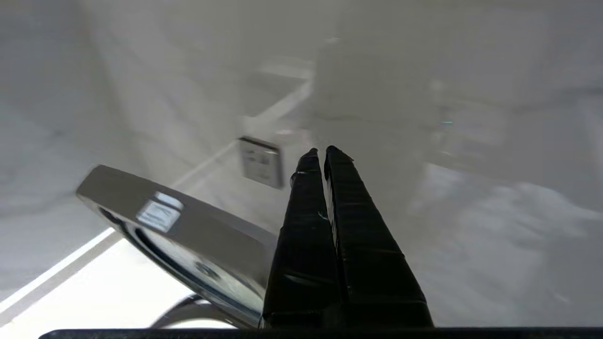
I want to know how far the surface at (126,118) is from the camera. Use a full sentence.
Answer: In this image, the depth of the surface at (126,118) is roughly 73.3 cm.
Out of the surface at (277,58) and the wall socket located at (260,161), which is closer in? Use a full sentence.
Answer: Of the wall socket located at (260,161) and the surface at (277,58), the one nearer the lens is the surface at (277,58).
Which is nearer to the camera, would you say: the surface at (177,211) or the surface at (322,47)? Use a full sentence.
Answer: The surface at (177,211) and the surface at (322,47) differ in depth, and the closer of them is the surface at (177,211).
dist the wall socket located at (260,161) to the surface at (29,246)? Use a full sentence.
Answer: As the crow flies, the wall socket located at (260,161) to the surface at (29,246) is 54.5 cm.
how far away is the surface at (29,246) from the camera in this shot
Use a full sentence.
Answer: The camera sees the surface at (29,246) at a depth of 63.4 cm.
